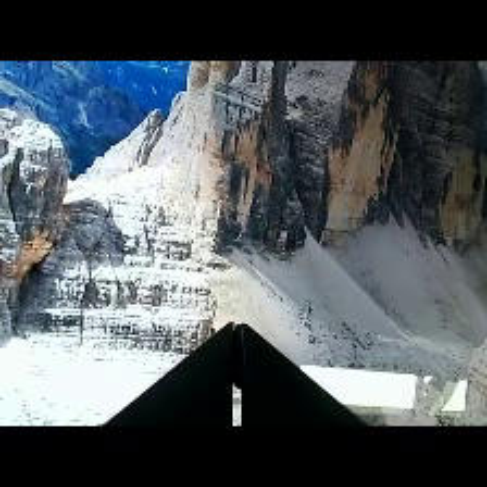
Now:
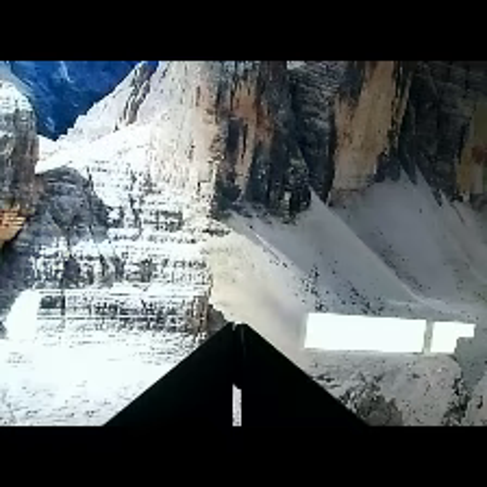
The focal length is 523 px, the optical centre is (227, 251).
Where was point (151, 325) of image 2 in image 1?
[159, 345]
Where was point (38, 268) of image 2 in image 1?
[61, 289]
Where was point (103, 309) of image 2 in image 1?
[117, 329]
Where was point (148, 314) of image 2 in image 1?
[157, 335]
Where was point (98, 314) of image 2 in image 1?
[113, 333]
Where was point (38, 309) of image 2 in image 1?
[59, 327]
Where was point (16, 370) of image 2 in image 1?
[36, 382]
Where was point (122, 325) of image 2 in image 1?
[133, 344]
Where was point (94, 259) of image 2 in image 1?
[111, 283]
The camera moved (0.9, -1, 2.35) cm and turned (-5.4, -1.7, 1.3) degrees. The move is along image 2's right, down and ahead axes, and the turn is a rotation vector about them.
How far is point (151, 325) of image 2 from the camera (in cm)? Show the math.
Match in image 1: (159, 345)
Lens distortion: small
Corrected for the turn = (159, 345) rotated by (5.4, 1.7, -1.3) degrees = (177, 296)
Disparity in y = 296 - 325 = -29 px
Pixels from centre = 296 - 251 = 45 px
Depth = (focal length * move down - pixels from centre * move ahead) / disparity = (523 * (-1) - 45 * 2.35) / (-29) = (-523 - 105.75) / (-29) = -628.75 / (-29) = 21.7 cm
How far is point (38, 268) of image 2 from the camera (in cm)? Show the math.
Match in image 1: (61, 289)
Lens distortion: small
Corrected for the turn = (61, 289) rotated by (5.4, 1.7, -1.3) degrees = (79, 243)
Disparity in x = 79 - 38 = 41 px
Pixels from centre = 79 - 227 = -148 px
Depth = (focal length * move right - pixels from centre * move ahead) / disparity = (523 * 0.9 - (-148) * 2.35) / 41 = (470.7 - (-347.8)) / 41 = 818.5 / 41 = 20.0 cm
